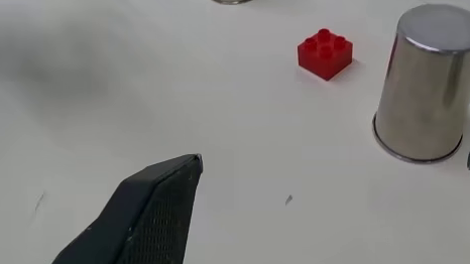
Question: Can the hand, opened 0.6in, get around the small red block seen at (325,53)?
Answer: No.

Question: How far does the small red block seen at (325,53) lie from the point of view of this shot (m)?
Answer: Approx. 0.314m.

